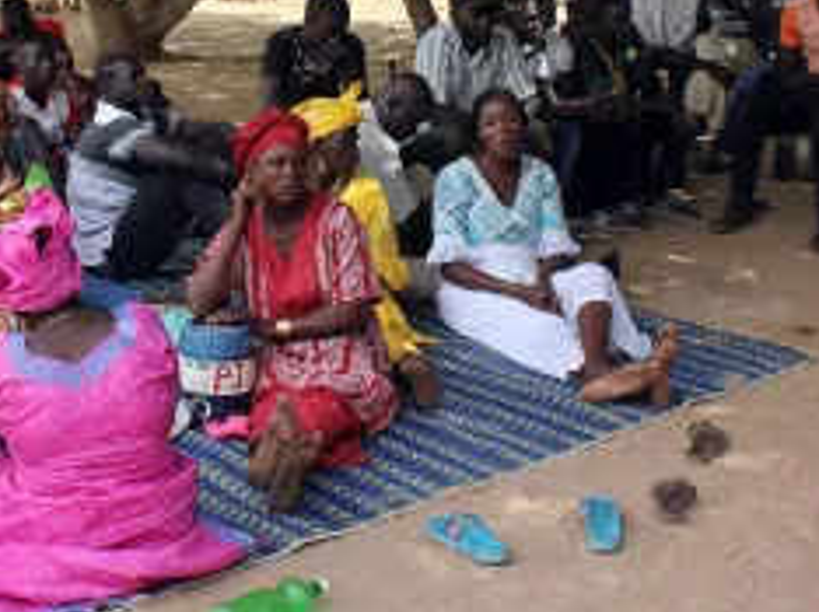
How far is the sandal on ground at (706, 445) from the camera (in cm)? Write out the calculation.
Edge pixels: (688, 442), (732, 442)
Actual size ≈ 14.0 cm
Size in the image = 732 - 688 = 44 px
Focal length ≈ 1580 px
Depth = focal length × actual size / size in the image = 1580 × 14.0 / 44 = 502.7 cm
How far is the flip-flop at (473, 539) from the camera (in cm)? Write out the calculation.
Edge pixels: (430, 519), (510, 560)
Actual size ≈ 25.0 cm
Size in the image = √((510 - 430)² + (560 - 519)²) = 90 px
Depth = focal length × actual size / size in the image = 1580 × 25.0 / 90 = 438.9 cm
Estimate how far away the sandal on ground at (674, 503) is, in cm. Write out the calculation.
Edge pixels: (649, 495), (698, 495)
Actual size ≈ 14.2 cm
Size in the image = 698 - 649 = 49 px
Depth = focal length × actual size / size in the image = 1580 × 14.2 / 49 = 457.9 cm
